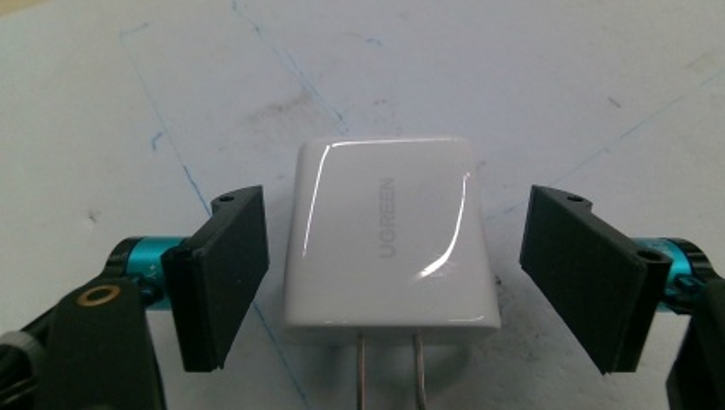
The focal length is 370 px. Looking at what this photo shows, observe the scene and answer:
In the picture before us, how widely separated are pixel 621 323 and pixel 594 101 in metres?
0.103

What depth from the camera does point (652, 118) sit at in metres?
0.133

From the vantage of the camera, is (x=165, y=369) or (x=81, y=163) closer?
(x=165, y=369)

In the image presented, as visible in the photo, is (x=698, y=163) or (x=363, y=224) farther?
(x=698, y=163)

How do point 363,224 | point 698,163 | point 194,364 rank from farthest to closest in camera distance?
point 698,163
point 363,224
point 194,364

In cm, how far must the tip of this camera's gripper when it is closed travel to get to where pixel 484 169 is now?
3.9

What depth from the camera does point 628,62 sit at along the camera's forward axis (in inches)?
5.78

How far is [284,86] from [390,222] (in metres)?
0.085

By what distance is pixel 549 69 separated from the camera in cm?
14.7

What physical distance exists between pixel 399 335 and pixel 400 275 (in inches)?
0.55

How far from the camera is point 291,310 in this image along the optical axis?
81 mm

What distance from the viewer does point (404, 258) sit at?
0.282 ft

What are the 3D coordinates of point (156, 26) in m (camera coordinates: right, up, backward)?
(-0.094, 0.081, -0.167)

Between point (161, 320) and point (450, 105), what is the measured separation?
116 mm

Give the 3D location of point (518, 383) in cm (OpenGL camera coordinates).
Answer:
(4.0, -4.6, -9.4)

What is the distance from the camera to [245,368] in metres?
0.098

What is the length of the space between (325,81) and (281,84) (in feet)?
0.058

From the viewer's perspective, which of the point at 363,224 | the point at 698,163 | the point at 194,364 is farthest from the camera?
the point at 698,163

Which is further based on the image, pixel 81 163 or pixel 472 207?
pixel 81 163

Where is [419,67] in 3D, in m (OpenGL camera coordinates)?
(0.023, 0.055, -0.149)

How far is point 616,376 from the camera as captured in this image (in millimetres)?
94

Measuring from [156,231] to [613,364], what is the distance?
124mm

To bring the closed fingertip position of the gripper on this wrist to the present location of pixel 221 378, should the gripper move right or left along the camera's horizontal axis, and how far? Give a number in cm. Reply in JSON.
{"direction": "left", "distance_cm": 4.7}

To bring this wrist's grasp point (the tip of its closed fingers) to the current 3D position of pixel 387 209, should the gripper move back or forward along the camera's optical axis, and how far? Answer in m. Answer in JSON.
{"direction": "back", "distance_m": 0.022}

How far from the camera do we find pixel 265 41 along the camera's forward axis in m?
0.160

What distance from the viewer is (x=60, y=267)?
4.45 inches

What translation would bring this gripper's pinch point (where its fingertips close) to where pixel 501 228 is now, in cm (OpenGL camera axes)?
(3.3, 0.0, -0.1)
